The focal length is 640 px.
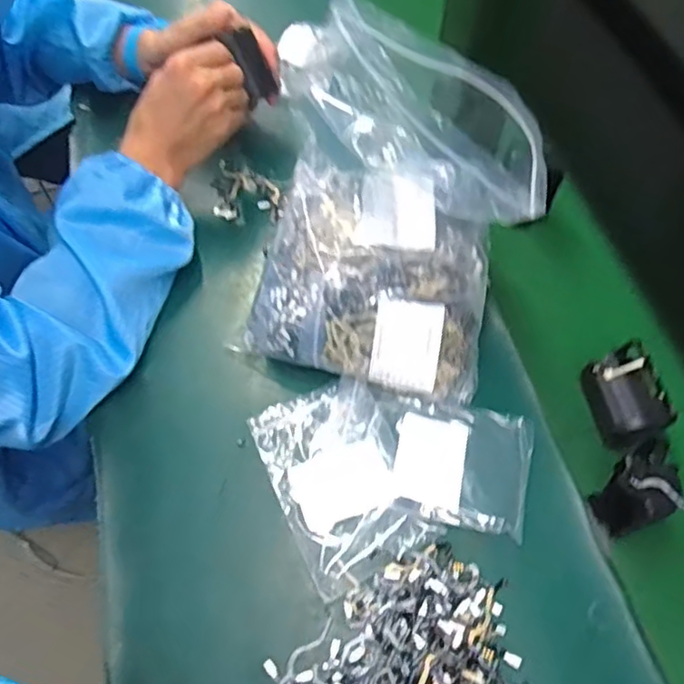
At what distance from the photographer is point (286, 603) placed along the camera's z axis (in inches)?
16.76

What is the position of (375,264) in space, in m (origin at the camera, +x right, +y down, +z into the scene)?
(0.024, -0.056, 0.461)

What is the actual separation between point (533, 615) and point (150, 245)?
1.313ft

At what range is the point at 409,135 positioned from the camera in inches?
16.22

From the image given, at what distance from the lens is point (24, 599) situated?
1192mm

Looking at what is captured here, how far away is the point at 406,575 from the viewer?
1.407 ft

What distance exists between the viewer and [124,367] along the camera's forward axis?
0.501 meters

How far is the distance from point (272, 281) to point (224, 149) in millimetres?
221

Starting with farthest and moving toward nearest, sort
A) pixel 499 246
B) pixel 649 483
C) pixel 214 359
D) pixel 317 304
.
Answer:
pixel 499 246 → pixel 214 359 → pixel 317 304 → pixel 649 483

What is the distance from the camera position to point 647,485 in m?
0.410

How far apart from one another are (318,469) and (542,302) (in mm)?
258

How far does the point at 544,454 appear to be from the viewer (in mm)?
477

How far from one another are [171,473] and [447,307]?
0.242 meters

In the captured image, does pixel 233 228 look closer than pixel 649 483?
No

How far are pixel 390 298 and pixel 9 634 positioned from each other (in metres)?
1.106

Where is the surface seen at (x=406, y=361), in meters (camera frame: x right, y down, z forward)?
(0.049, 0.015, 0.480)

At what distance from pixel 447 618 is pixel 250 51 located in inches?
20.52

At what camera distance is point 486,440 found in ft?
1.591

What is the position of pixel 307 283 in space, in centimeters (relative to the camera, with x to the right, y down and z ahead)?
(-2.6, -4.4, 47.6)

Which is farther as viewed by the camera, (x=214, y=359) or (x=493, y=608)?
(x=214, y=359)

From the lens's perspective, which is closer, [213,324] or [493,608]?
[493,608]

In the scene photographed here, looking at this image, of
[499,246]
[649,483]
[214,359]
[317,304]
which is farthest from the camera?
[499,246]

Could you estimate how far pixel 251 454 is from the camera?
1.593ft
